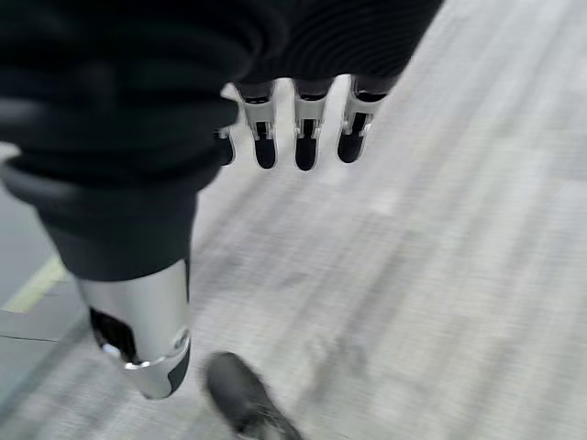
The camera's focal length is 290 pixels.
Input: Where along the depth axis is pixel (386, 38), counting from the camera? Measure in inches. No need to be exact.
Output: Maybe 3 inches.
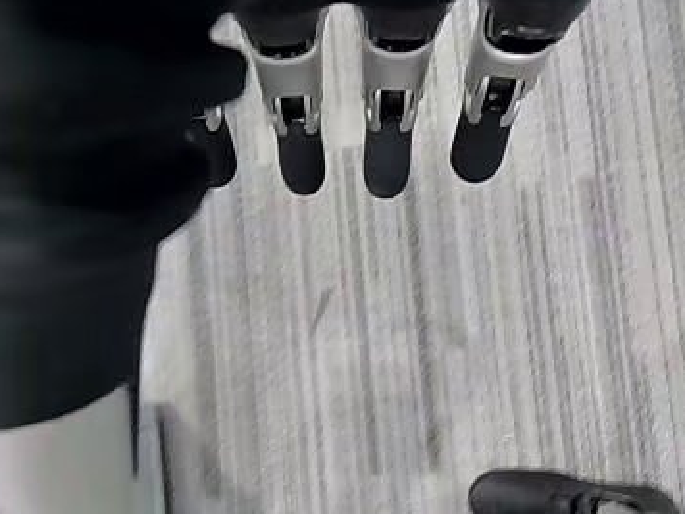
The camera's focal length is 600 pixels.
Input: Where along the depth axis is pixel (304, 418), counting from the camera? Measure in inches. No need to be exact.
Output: Maybe 26 inches.
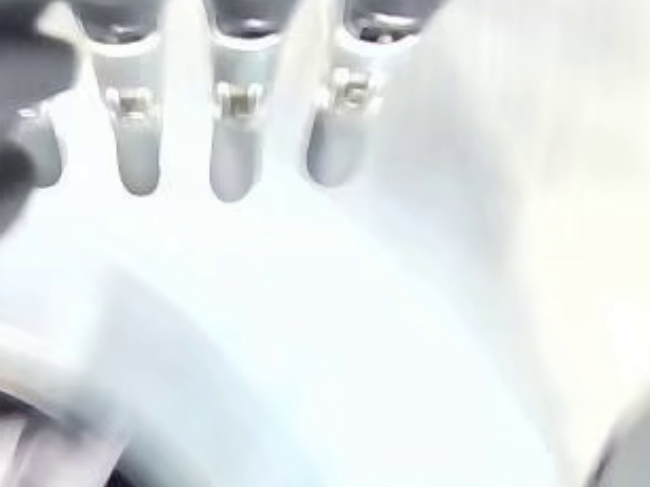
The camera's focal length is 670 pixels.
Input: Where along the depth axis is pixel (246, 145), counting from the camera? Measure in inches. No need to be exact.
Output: Maybe 8 inches.
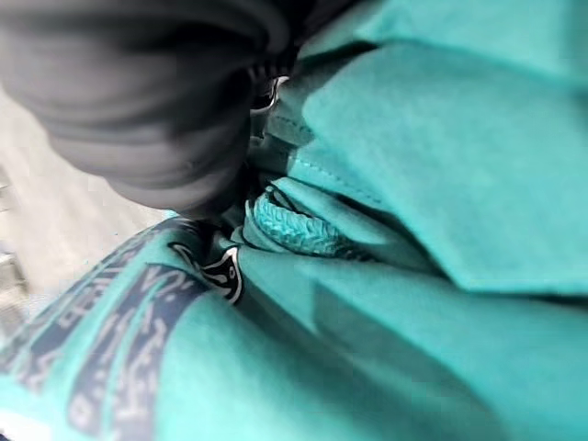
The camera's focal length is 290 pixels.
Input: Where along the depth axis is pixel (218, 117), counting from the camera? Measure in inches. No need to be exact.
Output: Maybe 3 inches.
